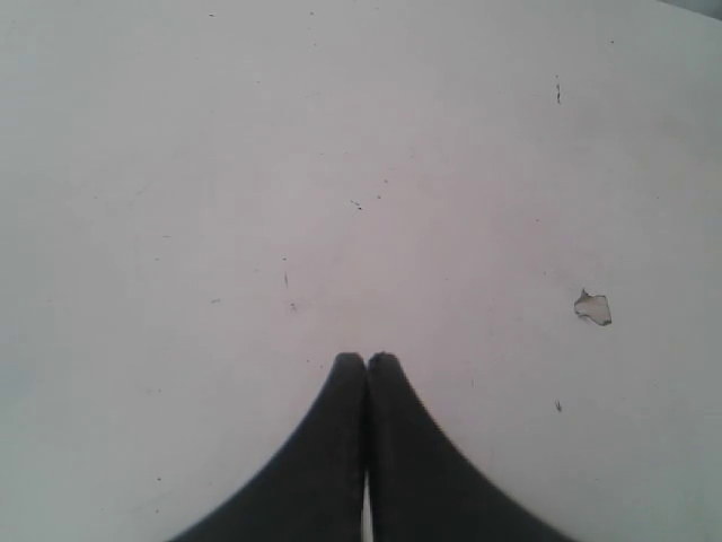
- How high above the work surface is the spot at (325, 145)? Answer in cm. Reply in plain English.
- Its height is 0.0 cm.
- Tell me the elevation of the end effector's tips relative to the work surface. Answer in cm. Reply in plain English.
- The drop is 11.6 cm.
